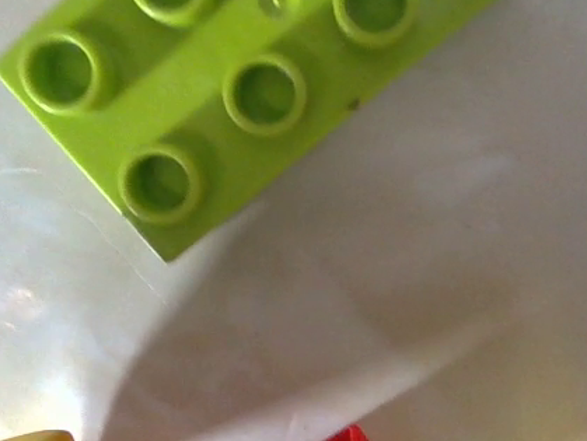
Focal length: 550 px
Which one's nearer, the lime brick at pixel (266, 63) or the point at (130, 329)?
The lime brick at pixel (266, 63), it seems.
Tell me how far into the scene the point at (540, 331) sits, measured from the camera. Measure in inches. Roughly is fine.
It's 3 in away.
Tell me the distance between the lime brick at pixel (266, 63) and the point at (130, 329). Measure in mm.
The distance is about 52 mm.
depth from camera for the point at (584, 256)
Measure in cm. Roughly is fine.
Estimated at 9 cm.
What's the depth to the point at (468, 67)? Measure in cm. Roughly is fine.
Approximately 8 cm.
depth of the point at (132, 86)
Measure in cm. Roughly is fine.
7 cm, roughly.
